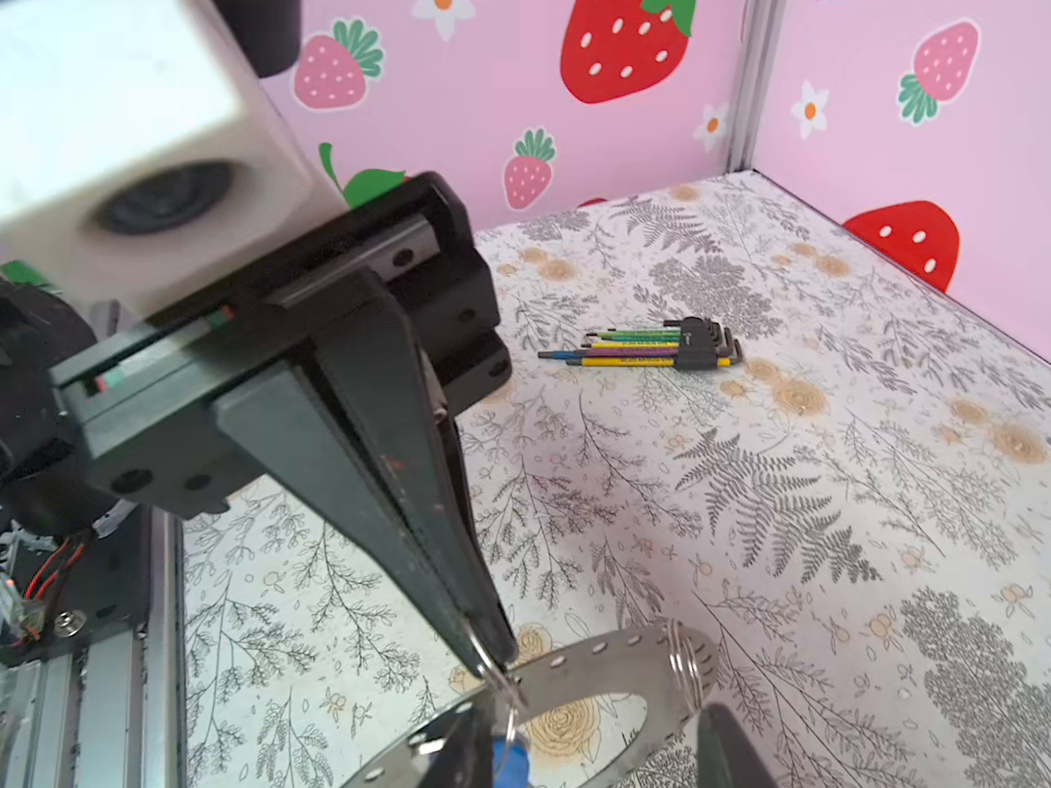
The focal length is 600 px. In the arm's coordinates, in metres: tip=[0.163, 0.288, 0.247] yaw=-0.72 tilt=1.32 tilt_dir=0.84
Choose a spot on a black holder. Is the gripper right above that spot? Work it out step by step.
Black holder: pixel (698, 348)
Spot straight below the gripper: below the picture
Gap right in the picture ≈ 0.107 m
Gap up in the picture ≈ 0.378 m
Picture right, in the arm's axes = (cos(yaw), sin(yaw)) = (cos(-0.72), sin(-0.72)) = (0.752, -0.659)
Picture up, in the arm's axes = (-sin(yaw), cos(yaw)) = (0.659, 0.752)
Move = gap right * picture right + gap up * picture up = 0.107 * (0.752, -0.659) + 0.378 * (0.659, 0.752) = (0.330, 0.214) m
New position = tip + move = (0.163, 0.288) + (0.330, 0.214) = (0.493, 0.502) m
Distance to move = sqrt(0.330^2 + 0.214^2) = 0.393 m
Lined up (within 0.02 m)? 0.393 >= 0.02, so no
